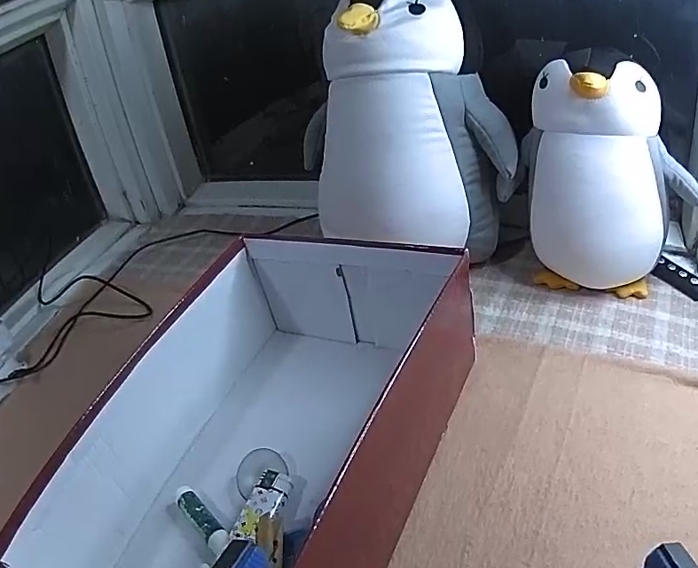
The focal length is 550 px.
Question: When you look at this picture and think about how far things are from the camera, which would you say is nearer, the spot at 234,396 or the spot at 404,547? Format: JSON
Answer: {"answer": "spot at 404,547"}

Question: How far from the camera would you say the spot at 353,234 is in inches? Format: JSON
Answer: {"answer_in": 20}

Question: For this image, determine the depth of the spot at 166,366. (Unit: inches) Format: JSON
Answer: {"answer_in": 15}

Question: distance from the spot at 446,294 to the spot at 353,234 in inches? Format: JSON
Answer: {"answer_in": 8}

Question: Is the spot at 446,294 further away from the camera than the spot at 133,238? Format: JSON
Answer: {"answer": false}

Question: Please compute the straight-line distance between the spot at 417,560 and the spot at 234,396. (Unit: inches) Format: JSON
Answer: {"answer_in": 8}

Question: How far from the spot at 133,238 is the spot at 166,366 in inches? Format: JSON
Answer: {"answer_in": 17}

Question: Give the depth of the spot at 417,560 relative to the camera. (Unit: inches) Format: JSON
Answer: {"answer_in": 11}

